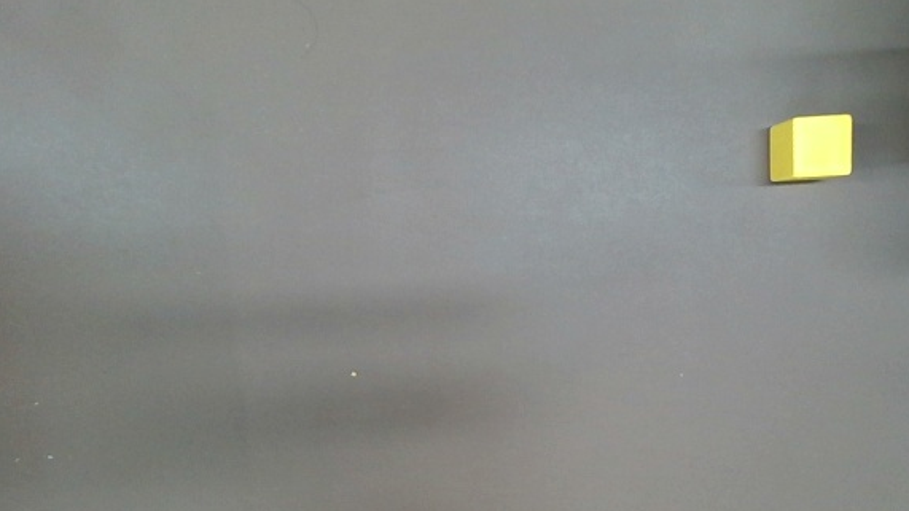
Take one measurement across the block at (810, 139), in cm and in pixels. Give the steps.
Actual span ≈ 5.1 cm
Edge pixels: (809, 117), (813, 179)
Apparent span = √((813 - 809)² + (179 - 117)²) = 62 px
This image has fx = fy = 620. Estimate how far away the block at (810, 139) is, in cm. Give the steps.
Depth = focal length · actual span / apparent span = 620 · 5.1 / 62 = 51.0 cm
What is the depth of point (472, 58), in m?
0.546
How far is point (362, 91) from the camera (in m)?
0.550
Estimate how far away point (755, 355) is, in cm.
58.3
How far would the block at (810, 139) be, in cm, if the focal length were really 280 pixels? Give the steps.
Depth = focal length · actual span / apparent span = 280 · 5.1 / 62 = 23.0 cm
